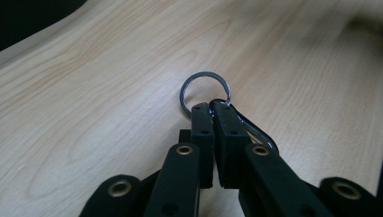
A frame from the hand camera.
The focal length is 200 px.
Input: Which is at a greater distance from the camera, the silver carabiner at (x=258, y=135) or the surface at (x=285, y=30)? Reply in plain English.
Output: When the silver carabiner at (x=258, y=135) and the surface at (x=285, y=30) are compared by camera distance, the farther is the surface at (x=285, y=30).
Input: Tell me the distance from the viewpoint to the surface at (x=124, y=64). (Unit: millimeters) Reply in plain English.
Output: From the lens, the surface at (x=124, y=64) is about 132 millimeters away.
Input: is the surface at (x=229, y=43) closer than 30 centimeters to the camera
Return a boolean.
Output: true
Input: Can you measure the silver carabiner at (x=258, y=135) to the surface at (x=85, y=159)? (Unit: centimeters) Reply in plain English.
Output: From the silver carabiner at (x=258, y=135) to the surface at (x=85, y=159) it is 9.3 centimeters.
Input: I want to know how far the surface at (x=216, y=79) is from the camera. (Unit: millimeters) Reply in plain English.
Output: The surface at (x=216, y=79) appears at a camera distance of 130 millimeters.
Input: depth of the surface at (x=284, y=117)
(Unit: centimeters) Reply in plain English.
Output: Along the camera's viewing axis, the surface at (x=284, y=117) is 12.3 centimeters out.
